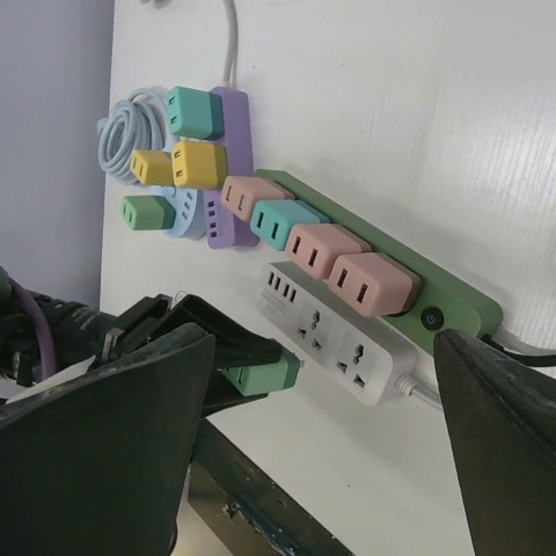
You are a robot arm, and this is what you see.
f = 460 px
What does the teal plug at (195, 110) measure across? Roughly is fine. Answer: 49 mm.
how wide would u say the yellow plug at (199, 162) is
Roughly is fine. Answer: 48 mm.
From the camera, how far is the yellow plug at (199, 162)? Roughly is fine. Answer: 415 mm.
